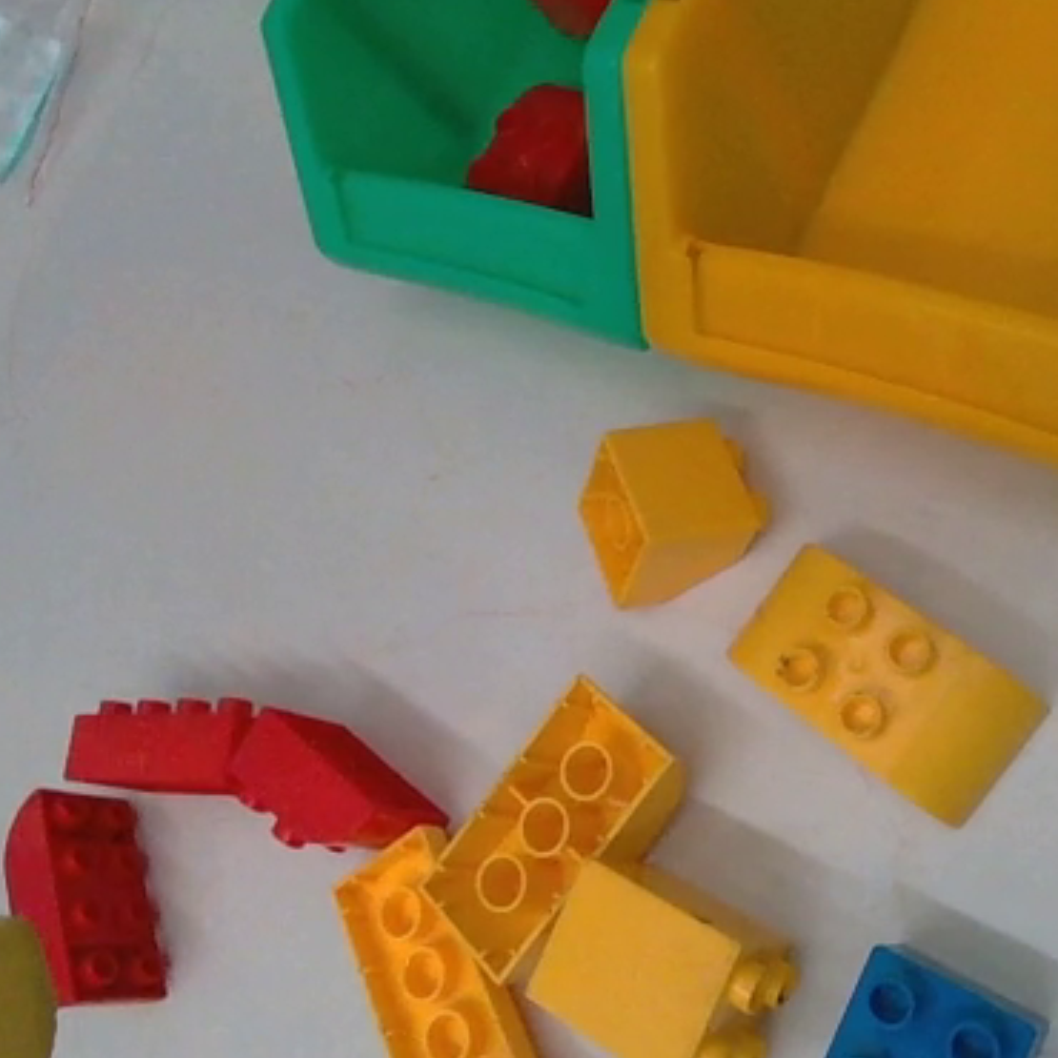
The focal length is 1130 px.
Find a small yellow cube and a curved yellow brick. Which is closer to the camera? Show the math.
Small yellow cube: pixel (667, 504), depth ~ 25.3 cm
Curved yellow brick: pixel (887, 679), depth ~ 22.7 cm
Depths: 22.7 < 25.3
Closer to the camera: curved yellow brick
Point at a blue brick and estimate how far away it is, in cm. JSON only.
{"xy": [927, 1030], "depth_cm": 20.5}
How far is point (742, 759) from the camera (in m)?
0.257
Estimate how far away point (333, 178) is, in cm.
31.0
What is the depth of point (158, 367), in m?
0.401
